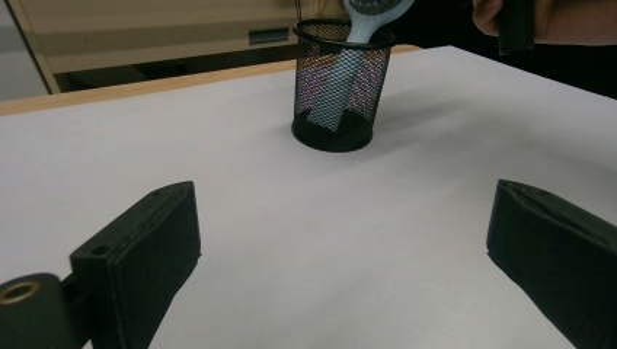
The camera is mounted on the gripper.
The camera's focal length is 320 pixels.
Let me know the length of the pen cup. 12.9 cm.
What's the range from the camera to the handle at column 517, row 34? 26.7 cm.
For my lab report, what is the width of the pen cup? 7.6 cm.
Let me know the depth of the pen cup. 25.3 cm.
